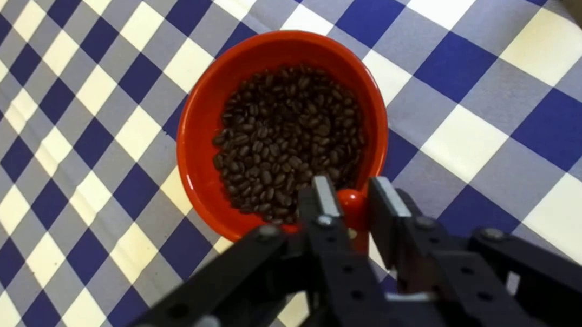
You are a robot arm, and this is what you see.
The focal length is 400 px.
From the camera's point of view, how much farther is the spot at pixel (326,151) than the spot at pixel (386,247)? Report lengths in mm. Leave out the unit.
164
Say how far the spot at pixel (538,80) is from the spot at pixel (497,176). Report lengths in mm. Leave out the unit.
73
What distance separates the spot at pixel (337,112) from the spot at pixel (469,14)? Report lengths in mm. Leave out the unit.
125
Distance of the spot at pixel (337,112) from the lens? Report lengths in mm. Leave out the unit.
303
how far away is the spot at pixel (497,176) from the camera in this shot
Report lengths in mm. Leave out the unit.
285
